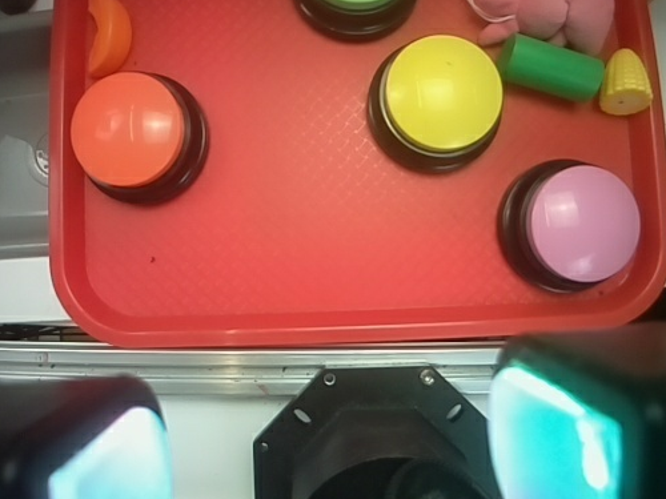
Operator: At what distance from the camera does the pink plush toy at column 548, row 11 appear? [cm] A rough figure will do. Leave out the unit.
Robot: 27
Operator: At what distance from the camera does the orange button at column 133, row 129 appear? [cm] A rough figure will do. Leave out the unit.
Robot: 26
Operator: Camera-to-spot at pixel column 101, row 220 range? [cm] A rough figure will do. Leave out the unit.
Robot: 29
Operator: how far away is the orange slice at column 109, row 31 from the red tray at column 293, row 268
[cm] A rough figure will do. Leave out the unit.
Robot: 20
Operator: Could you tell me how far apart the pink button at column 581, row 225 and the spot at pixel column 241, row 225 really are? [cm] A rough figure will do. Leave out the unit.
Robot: 21
